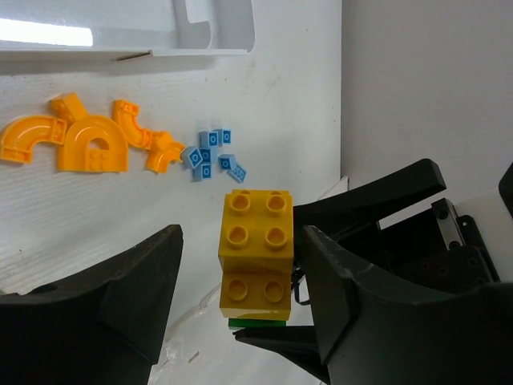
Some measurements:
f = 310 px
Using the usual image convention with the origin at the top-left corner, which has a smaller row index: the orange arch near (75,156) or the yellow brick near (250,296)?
the orange arch
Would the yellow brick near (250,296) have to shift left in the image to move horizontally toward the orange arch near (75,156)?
yes
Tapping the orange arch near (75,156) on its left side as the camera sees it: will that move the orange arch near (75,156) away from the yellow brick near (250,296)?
no
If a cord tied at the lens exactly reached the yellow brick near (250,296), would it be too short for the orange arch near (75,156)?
yes
